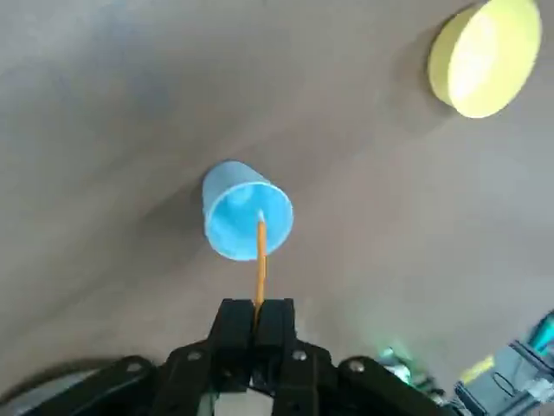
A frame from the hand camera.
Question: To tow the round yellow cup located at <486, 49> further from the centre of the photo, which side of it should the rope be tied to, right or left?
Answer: right

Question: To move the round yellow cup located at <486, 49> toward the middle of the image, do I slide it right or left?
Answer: left

